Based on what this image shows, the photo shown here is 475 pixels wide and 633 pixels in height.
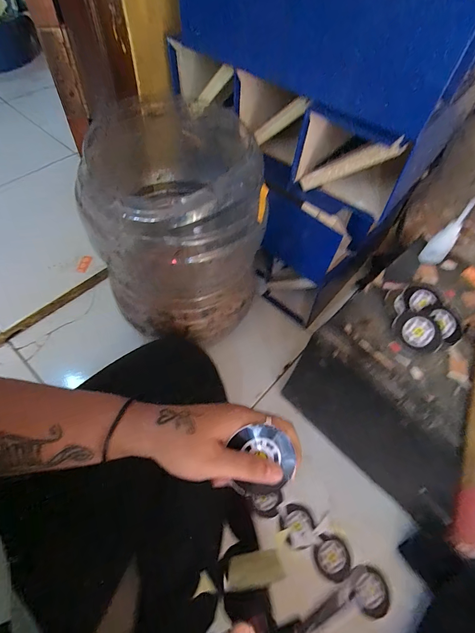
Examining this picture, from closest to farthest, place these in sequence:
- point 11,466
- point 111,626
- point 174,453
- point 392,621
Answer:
1. point 174,453
2. point 11,466
3. point 111,626
4. point 392,621

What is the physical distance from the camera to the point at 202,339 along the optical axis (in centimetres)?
51.2

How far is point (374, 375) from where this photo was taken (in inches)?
14.54

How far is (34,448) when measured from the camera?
0.869 ft

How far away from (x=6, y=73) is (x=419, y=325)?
4.544ft

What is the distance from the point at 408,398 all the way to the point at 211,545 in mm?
297

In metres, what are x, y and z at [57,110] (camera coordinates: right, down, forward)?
(-0.514, -0.588, 0.900)

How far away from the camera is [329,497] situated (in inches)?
19.16

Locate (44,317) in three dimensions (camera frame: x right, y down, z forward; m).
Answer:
(-0.360, 0.000, 0.604)

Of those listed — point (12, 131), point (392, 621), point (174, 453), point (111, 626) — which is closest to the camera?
point (174, 453)

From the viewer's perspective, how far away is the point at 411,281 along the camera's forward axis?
0.457 metres

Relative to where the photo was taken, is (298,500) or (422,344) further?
(298,500)

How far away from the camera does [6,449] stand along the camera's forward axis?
26.4 cm

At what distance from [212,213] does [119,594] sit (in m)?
0.437

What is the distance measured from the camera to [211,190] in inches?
12.86

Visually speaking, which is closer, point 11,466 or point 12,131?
point 11,466

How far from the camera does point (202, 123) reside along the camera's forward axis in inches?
18.35

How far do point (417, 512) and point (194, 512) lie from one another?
30.3 cm

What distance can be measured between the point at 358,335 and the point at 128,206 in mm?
295

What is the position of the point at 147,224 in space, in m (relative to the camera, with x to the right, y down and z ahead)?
(-0.093, -0.097, 0.334)

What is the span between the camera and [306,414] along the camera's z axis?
0.535 meters

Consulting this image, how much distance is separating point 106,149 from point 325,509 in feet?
1.987

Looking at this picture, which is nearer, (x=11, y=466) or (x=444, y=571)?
(x=11, y=466)
